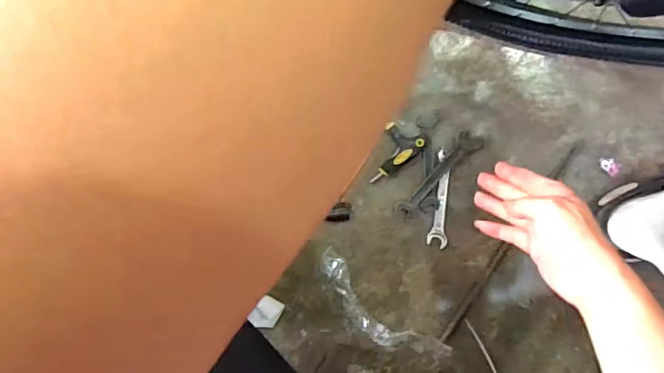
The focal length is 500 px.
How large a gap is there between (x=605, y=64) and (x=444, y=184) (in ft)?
0.887

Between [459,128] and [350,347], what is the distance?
1.185 ft

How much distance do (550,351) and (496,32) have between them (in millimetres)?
455

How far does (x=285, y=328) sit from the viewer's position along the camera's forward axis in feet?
2.486

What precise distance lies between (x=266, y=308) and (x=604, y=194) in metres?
0.499

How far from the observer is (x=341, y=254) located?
0.748 meters

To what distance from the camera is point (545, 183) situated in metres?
0.502

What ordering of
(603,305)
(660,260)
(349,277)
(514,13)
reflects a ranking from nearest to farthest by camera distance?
(603,305), (660,260), (514,13), (349,277)

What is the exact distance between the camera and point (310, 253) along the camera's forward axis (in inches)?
29.77

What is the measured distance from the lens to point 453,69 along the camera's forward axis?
73.3cm

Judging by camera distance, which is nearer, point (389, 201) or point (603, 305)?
point (603, 305)

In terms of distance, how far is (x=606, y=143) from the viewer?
2.352ft

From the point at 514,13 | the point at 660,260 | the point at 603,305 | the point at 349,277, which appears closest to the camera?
the point at 603,305

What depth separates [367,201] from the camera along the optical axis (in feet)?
2.422

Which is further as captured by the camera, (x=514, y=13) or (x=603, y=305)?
(x=514, y=13)

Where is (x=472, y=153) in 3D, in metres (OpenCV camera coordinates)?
(0.203, -0.047, 0.723)

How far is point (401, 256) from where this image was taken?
737 mm

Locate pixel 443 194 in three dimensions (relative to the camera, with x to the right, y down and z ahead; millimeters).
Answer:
(161, 12, 726)

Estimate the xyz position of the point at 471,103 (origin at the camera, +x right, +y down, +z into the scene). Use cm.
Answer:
(20.7, -12.3, 74.3)

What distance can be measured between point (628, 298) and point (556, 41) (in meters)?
0.407

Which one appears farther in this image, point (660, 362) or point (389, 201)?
point (389, 201)

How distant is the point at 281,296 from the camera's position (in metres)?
0.754

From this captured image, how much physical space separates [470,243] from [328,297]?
0.223 m
